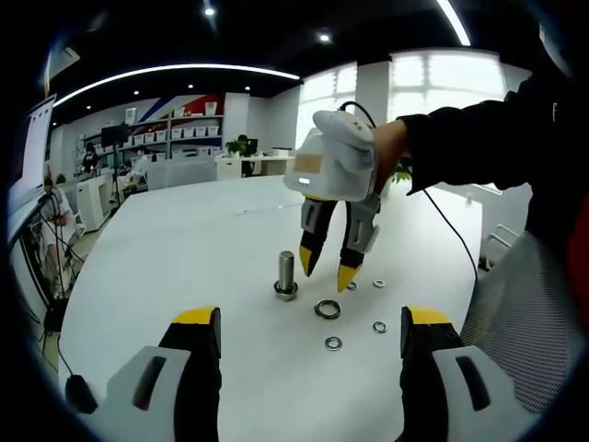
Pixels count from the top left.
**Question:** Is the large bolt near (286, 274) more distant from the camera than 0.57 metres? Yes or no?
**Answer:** no

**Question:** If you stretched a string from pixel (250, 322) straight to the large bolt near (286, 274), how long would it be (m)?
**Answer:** They're about 0.077 metres apart.

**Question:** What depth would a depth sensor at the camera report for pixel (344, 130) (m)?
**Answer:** Depth: 0.121 metres.

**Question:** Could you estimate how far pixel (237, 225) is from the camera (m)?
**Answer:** Maybe 0.477 metres.

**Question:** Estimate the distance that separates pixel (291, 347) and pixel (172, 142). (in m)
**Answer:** It's about 5.682 metres.

